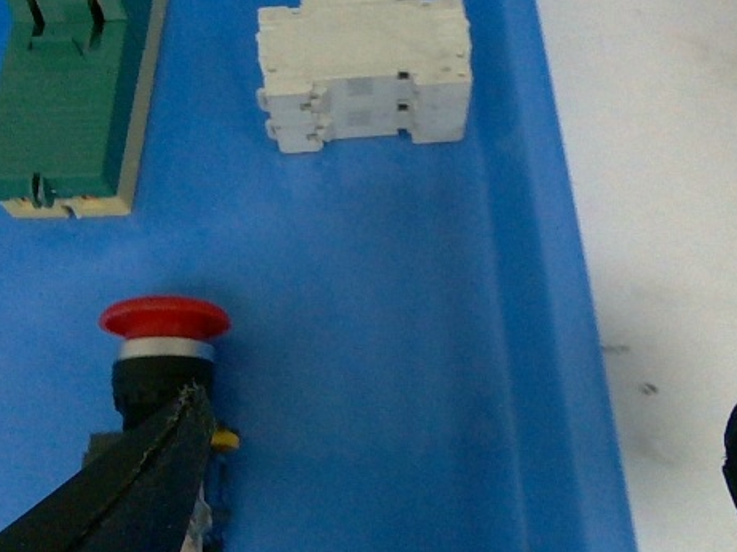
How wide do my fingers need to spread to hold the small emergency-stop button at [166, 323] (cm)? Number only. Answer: 1.2
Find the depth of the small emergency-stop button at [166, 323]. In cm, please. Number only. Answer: 18.4
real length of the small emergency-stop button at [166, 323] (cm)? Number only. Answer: 3.6
